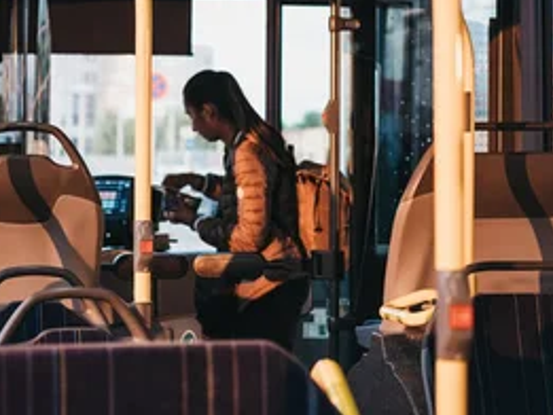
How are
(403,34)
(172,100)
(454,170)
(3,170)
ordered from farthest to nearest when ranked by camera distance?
(172,100) → (403,34) → (3,170) → (454,170)

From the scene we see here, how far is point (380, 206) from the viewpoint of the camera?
790 cm

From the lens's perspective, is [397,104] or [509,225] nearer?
[509,225]

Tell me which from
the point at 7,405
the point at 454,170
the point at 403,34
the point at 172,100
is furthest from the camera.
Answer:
the point at 172,100

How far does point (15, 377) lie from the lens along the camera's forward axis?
1.79 meters

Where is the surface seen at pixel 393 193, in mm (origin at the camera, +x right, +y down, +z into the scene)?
(545, -65, 7930)

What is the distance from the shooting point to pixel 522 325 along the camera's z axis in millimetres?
4598

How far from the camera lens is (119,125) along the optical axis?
11.8m

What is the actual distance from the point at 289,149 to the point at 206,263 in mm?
613

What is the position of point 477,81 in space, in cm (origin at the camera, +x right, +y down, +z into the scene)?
(90, -56, 757)

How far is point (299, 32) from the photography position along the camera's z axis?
8.23 m

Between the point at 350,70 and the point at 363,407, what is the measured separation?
9.49 feet

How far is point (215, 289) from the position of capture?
6.82 metres

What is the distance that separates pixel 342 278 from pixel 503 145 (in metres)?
0.94

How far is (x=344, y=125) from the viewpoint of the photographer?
25.1 feet

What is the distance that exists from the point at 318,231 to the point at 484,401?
2.94 m

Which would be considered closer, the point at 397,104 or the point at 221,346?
the point at 221,346

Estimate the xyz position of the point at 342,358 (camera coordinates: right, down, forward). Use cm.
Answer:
(30, 68, 765)

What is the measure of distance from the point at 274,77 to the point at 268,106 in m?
0.15

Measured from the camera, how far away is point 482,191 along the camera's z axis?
17.1ft

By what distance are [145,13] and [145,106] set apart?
0.25m

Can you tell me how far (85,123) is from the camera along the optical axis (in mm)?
9546

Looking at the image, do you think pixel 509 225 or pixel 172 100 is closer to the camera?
pixel 509 225
